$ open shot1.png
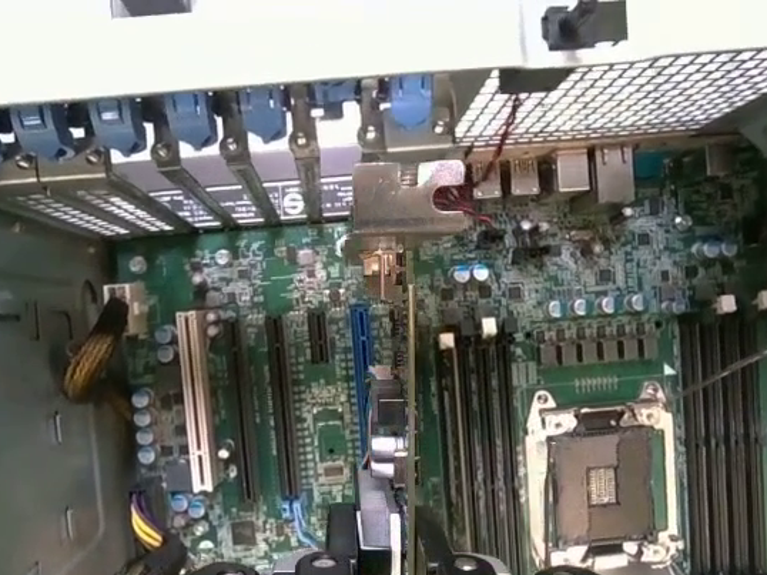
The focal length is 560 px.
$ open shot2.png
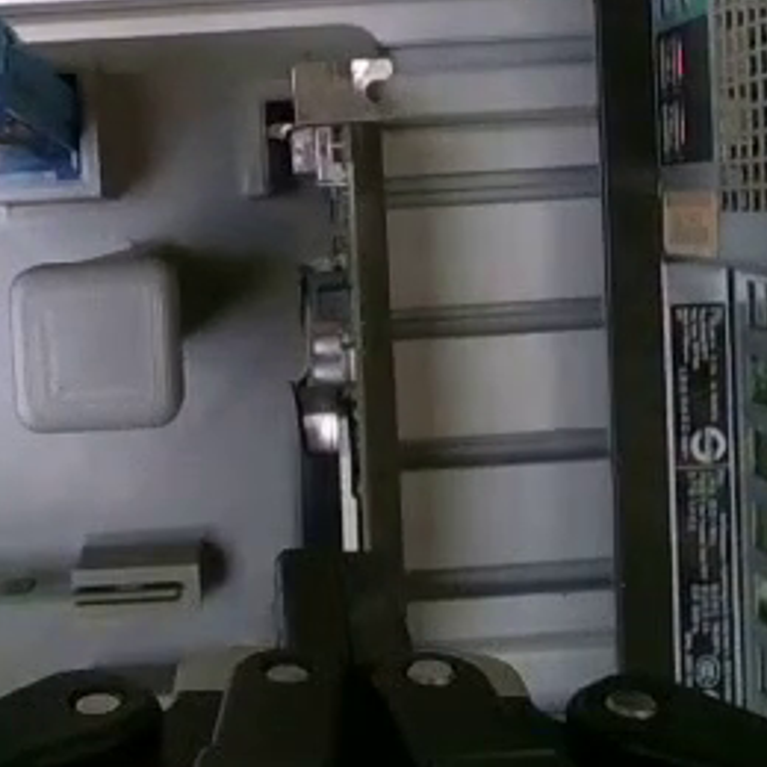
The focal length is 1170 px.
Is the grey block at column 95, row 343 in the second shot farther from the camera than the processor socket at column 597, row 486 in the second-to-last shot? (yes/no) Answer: No
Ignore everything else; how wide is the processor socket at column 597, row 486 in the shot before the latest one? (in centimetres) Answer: 7.6
